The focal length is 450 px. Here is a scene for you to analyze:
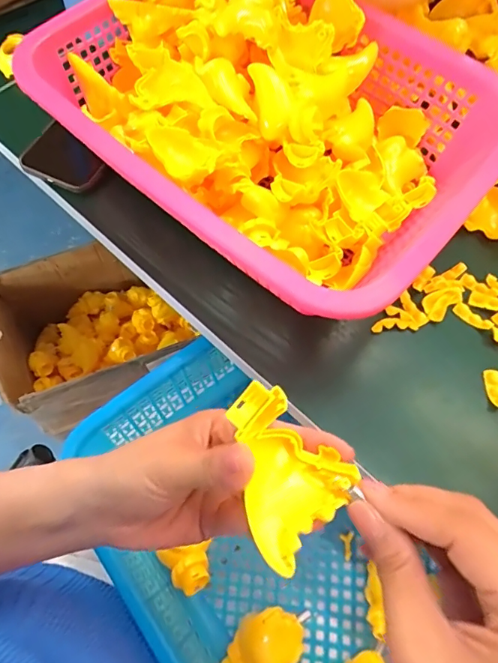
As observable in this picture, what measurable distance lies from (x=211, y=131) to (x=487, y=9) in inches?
16.92

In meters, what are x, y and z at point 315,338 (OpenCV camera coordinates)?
(0.057, 0.006, 0.406)

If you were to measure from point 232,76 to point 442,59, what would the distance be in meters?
0.171

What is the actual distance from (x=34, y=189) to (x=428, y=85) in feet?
4.031

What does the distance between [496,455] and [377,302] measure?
18.0 centimetres

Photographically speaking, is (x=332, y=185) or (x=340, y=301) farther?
(x=332, y=185)

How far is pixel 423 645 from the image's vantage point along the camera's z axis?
6.90 inches

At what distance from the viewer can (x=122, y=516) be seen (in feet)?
0.777

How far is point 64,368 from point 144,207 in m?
0.534

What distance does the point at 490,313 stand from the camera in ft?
1.217

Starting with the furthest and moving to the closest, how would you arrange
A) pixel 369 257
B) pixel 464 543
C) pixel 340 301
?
pixel 369 257, pixel 340 301, pixel 464 543

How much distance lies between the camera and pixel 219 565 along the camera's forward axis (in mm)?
414

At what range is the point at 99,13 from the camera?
368 mm

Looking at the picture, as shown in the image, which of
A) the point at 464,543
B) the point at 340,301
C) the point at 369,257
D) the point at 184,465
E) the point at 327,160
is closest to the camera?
the point at 464,543

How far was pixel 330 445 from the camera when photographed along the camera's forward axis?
22.8 centimetres

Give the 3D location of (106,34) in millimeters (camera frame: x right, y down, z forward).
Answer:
(-129, -268, 390)

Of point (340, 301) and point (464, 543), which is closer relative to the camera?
point (464, 543)

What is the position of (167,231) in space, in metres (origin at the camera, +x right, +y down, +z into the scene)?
(-0.080, -0.098, 0.430)

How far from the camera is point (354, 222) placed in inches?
14.28

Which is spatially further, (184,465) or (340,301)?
(340,301)

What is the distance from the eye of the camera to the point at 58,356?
90.2cm

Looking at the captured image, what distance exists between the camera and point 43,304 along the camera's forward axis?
92.8 centimetres

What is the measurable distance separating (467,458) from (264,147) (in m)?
0.303
